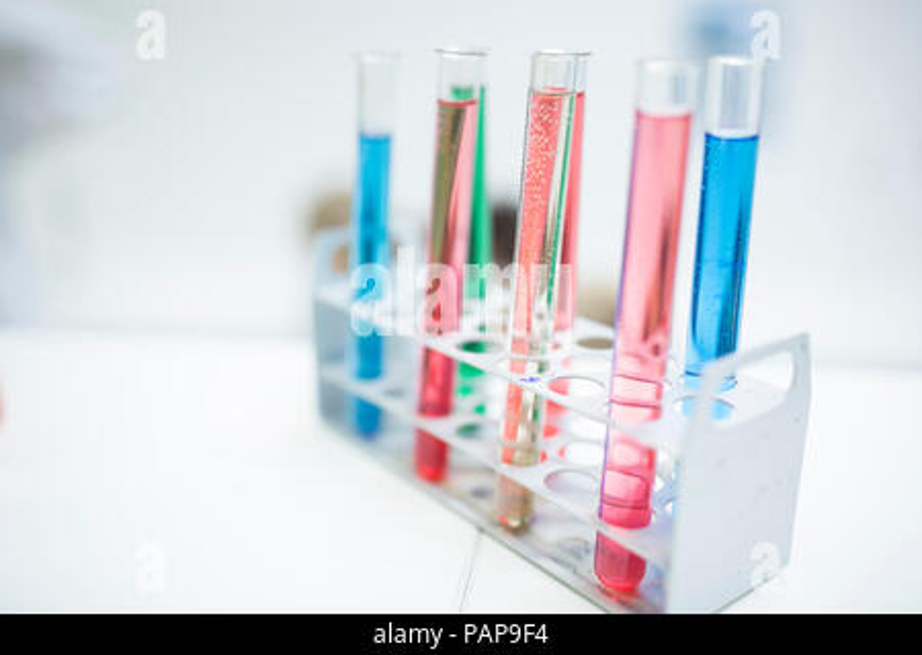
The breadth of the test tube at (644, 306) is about 0.014 m.
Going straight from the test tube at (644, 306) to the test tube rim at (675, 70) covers 0.069 m.
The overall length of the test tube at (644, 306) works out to 0.155 m.
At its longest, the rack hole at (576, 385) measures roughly 0.017 m.
